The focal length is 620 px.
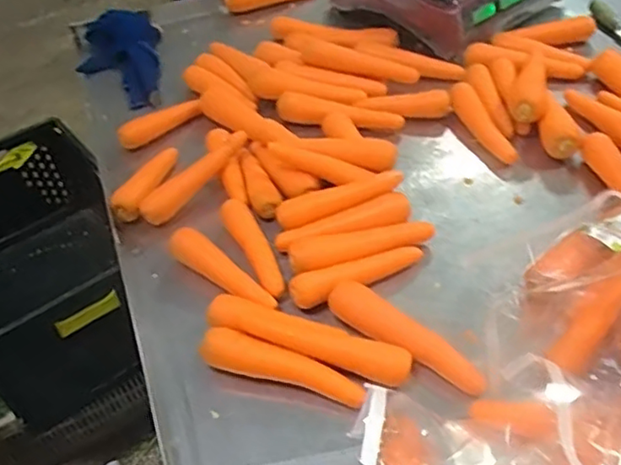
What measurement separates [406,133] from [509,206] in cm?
20.7

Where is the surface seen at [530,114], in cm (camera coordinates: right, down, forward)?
(30.7, -16.5, 86.1)

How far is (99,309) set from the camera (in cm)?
113.4

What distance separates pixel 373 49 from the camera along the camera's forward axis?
1.070 metres

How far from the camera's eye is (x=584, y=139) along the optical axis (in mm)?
837

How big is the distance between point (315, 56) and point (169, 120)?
10.63 inches

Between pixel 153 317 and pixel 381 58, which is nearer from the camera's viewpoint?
pixel 153 317

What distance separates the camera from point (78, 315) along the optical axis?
1.119m

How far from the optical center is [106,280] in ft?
3.658

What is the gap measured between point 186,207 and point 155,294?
13.8 cm

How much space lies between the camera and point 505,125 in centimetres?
90.4

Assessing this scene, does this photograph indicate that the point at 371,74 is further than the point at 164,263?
Yes

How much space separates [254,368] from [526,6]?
877mm

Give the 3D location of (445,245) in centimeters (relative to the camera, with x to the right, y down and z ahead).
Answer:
(16.7, 1.6, 75.9)

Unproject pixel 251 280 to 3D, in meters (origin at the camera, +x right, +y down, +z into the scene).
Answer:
(-0.068, 0.055, 0.713)

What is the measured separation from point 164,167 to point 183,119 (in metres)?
0.120

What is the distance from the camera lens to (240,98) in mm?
1002

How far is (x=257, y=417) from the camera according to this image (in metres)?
0.611

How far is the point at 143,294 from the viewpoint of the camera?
0.753 metres

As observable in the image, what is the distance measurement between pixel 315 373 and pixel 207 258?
194 millimetres

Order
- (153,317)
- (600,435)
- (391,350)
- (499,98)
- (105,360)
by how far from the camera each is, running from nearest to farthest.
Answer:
(600,435) → (391,350) → (153,317) → (499,98) → (105,360)

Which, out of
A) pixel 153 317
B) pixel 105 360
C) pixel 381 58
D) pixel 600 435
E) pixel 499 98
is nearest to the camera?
pixel 600 435

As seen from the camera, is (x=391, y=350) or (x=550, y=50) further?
(x=550, y=50)
